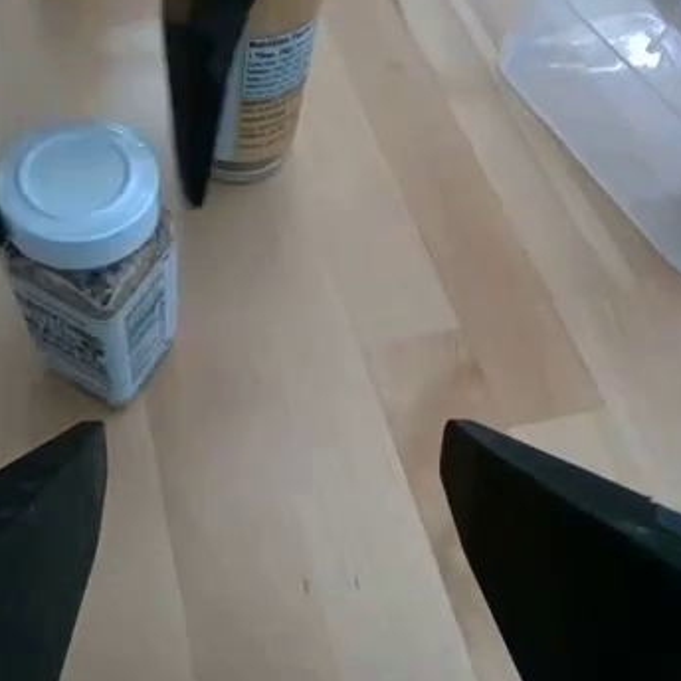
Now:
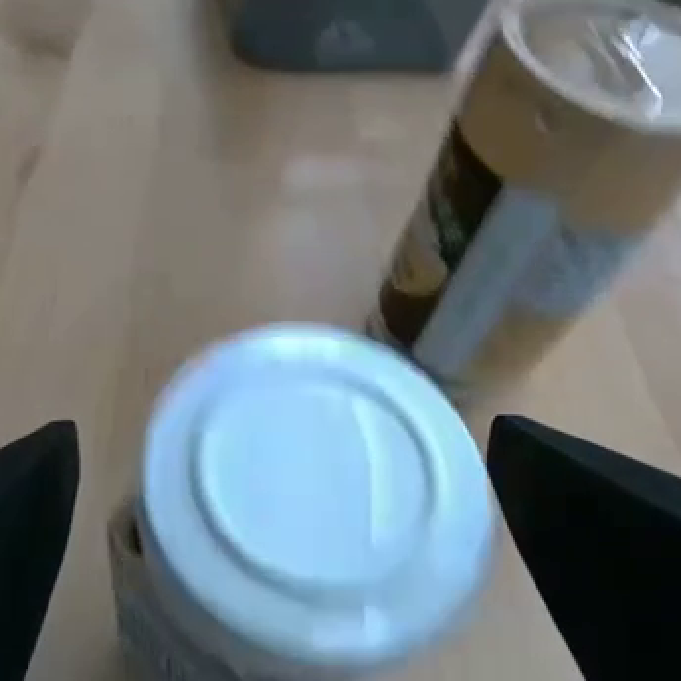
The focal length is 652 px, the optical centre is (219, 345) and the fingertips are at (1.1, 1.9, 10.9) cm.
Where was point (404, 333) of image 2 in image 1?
[197, 140]
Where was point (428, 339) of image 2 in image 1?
[218, 143]
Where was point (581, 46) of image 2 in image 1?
out of view
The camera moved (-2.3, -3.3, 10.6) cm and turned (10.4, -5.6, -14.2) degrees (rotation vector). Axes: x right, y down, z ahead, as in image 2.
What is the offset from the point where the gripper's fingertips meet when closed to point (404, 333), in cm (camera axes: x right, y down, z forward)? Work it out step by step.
Same point in image 1: (197, 140)
Lens distortion: small
Without the rotation = (197, 140) rotated by (-10.4, 5.6, 14.2) degrees = (295, 271)
Disparity in x = 295 - 404 = -109 px
Pixels from centre = 295 - 219 = 76 px
Depth = (focal length * move right - pixels from centre * move ahead) / disparity = (652 * (-2.3) - 76 * 10.6) / (-109) = (-1499.6 - 805.6) / (-109) = -2305.2 / (-109) = 21.1 cm
Right of the camera = (x - centre x) * depth / focal length = (404 - 219) * 21.1 / 652 = 6.0 cm
Down from the camera = (y - centre y) * depth / focal length = (333 - 345) * 21.1 / 652 = -0.4 cm
From the fingertips = (right, down, depth) - fingertips = (6.0, -0.4, 21.1) - (1.1, 1.9, 10.9) = (4.9, -2.3, 10.2) cm
Between the fingers? no
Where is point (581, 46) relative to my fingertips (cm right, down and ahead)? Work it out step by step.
Same point in image 1: out of view, so can't triangulate
Depth ≈ 15.4 cm
Right of the camera ≈ 8.7 cm
Down from the camera ≈ -7.2 cm
From the fingertips = (right, down, depth) - fingertips = (8.7, -7.2, 15.4) - (1.1, 1.9, 10.9) = (7.6, -9.1, 4.5) cm
Between the fingers? no
